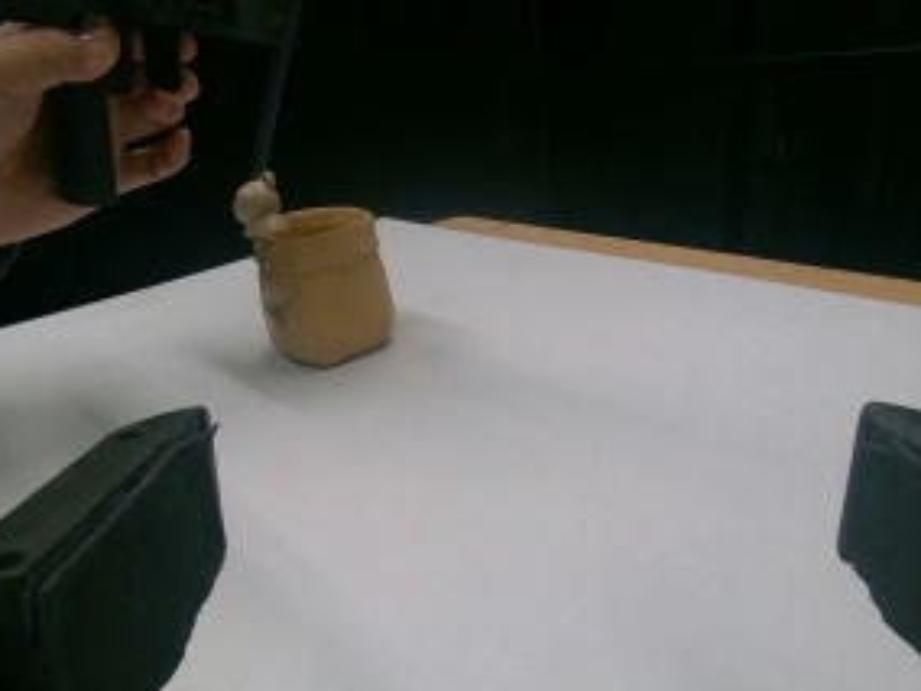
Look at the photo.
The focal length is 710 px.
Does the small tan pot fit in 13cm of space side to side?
Yes.

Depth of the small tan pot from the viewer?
38.9cm.

